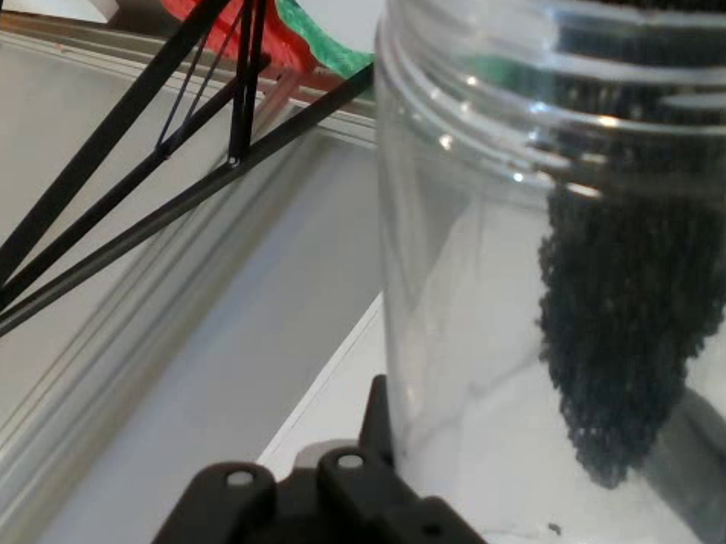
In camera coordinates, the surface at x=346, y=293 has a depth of 88.8 centimeters.
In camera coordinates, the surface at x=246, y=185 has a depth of 104.5 centimeters.
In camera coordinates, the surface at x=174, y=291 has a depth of 103.6 centimeters.
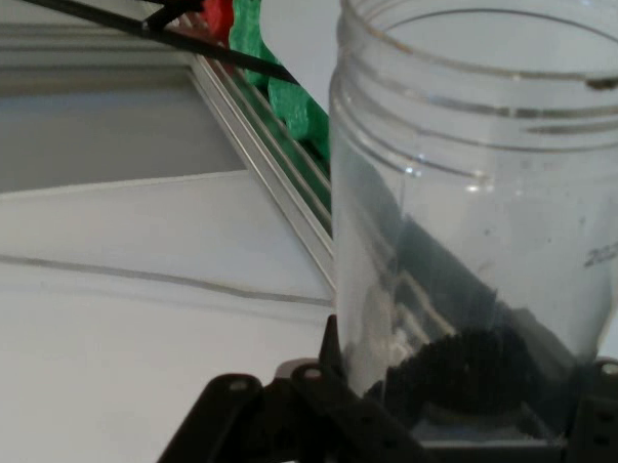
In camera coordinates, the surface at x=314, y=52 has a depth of 61.5 centimeters.
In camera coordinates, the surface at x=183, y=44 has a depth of 69.1 centimeters.
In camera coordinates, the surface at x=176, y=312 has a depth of 64.7 centimeters.
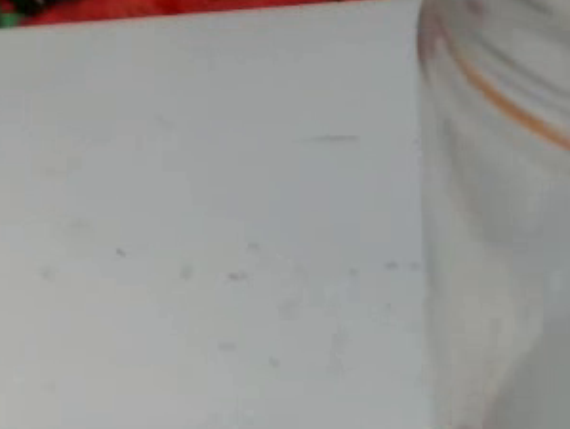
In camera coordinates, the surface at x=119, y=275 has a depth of 56.3 centimeters.
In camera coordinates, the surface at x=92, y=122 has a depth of 69.0 centimeters.
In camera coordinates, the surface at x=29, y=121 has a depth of 70.1 centimeters.
